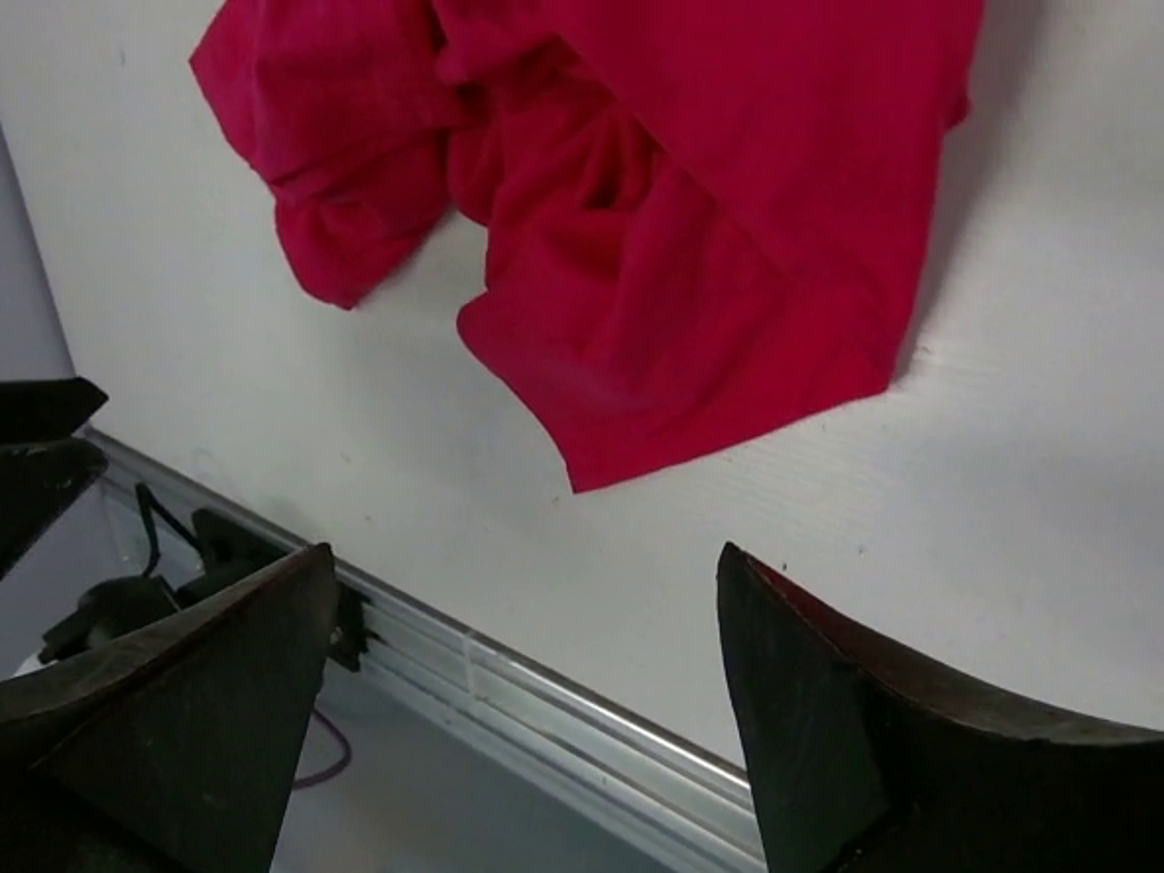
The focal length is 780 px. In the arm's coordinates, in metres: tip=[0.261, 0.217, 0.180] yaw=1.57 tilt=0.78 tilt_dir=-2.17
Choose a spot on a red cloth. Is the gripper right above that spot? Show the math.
Red cloth: at (698, 177)
Going straight down, the gripper lands at: (844, 352)
Gap right in the image ≈ -0.039 m
Gap up in the image ≈ 0.057 m
Image right, in the arm's axes = (cos(yaw), sin(yaw)) = (cos(1.57), sin(1.57)) = (0.001, 1.000)
Image up, in the arm's axes = (-sin(yaw), cos(yaw)) = (-1.000, 0.001)
Move = gap right * image right + gap up * image up = -0.039 * (0.001, 1.000) + 0.057 * (-1.000, 0.001) = (-0.057, -0.039) m
New position = tip + move = (0.261, 0.217) + (-0.057, -0.039) = (0.204, 0.178) m
Length of the move = sqrt((-0.057)^2 + (-0.039)^2) = 0.069 m
Lined up (within 0.02 m)? 0.069 >= 0.02, so no
